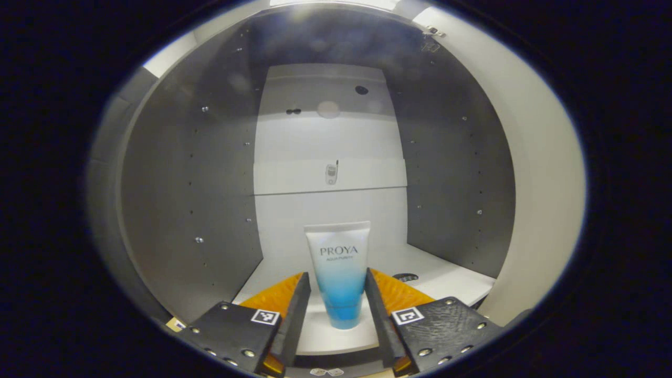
[request] How far from the white shelf @ 446,277 is the surface at 370,134 (centimetres)? Round it. Use a full sentence.
[reply] In the real scene, the surface at 370,134 and the white shelf @ 446,277 are separated by 41 cm, point to point.
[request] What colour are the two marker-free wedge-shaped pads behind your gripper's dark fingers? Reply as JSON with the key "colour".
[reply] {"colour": "orange"}
[request] Now determine: the surface at 262,241 or the surface at 202,179, which is farther from the camera? Use a full sentence.
[reply] Of the surface at 262,241 and the surface at 202,179, the camera is farther from the surface at 262,241.
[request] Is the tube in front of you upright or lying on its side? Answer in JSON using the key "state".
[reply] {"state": "upright"}
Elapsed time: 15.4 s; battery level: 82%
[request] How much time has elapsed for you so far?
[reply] 15.4 seconds
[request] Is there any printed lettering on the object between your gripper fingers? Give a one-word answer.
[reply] Yes
[request] Looking at this photo, what's the depth of the white shelf @ 446,277 (centimetres)? Round it. Use a full sentence.
[reply] The z-distance from the camera to the white shelf @ 446,277 is 19 cm.
